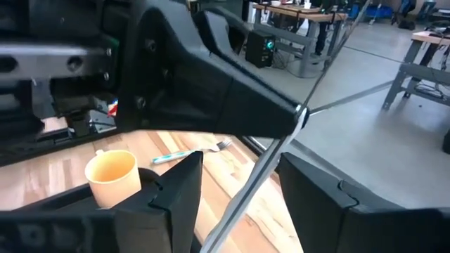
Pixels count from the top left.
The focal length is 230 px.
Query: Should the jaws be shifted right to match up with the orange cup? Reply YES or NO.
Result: NO
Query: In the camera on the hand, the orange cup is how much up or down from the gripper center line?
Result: Shift 0.186 meters down to line up.
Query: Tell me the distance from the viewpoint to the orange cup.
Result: 0.443 meters, roughly.
